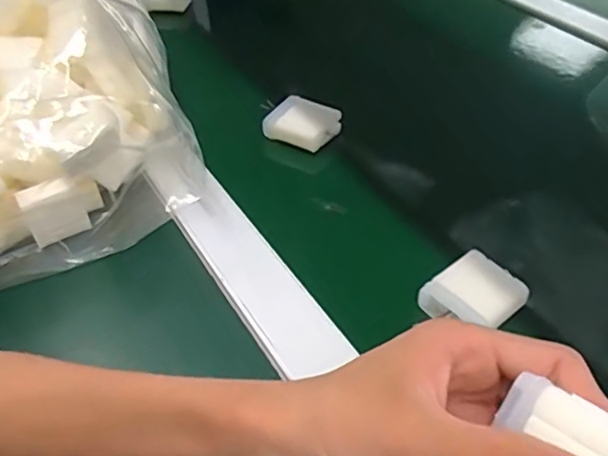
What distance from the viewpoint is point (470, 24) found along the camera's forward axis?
1589mm

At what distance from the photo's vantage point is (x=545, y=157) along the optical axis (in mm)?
1764

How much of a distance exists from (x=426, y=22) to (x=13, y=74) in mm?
1331

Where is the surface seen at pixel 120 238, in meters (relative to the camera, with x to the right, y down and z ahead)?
(-0.118, 0.006, 0.399)

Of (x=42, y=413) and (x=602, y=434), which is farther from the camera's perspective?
(x=42, y=413)

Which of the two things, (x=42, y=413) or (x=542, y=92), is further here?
(x=542, y=92)

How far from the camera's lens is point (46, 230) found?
0.39 m

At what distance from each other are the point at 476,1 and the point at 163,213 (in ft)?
4.50

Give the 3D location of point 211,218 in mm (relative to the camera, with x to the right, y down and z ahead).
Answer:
(-61, -6, 412)

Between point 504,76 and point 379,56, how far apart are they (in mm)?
347

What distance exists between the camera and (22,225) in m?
0.37

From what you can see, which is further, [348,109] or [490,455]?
[348,109]

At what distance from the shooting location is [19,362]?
0.28 meters

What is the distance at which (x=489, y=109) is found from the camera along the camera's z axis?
173.9 cm

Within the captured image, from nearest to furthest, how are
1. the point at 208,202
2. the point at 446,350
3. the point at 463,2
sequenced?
the point at 446,350 → the point at 208,202 → the point at 463,2

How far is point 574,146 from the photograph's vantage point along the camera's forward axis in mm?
1717

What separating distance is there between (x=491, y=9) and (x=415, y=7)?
19.2cm

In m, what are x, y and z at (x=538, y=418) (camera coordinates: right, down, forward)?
(0.082, 0.067, 0.218)

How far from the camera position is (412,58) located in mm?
1648

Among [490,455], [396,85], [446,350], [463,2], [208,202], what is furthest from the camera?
[396,85]

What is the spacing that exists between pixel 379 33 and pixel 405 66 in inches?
4.34

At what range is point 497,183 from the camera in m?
1.83

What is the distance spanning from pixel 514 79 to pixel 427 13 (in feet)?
1.04
